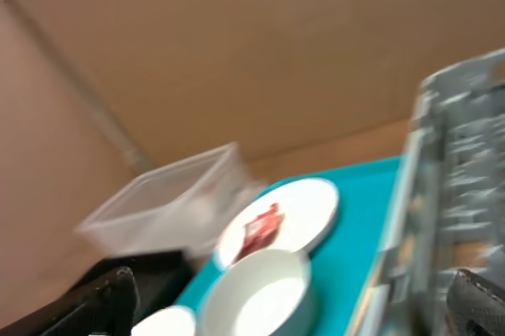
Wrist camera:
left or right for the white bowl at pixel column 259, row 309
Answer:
left
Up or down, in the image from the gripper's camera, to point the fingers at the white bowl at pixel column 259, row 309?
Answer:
down
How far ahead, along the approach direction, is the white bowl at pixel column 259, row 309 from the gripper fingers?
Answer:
18.4 centimetres
